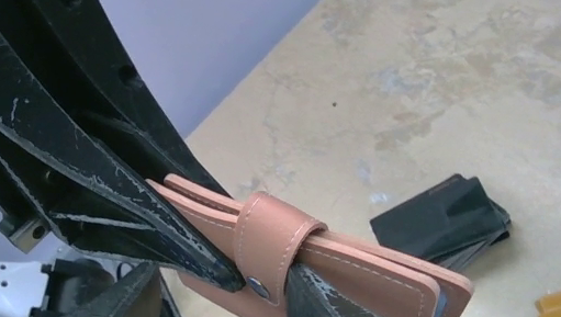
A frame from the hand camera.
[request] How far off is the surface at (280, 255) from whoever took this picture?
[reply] About 0.136 m
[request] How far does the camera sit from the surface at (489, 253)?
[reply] About 0.397 m
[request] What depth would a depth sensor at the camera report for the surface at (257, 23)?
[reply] About 0.742 m
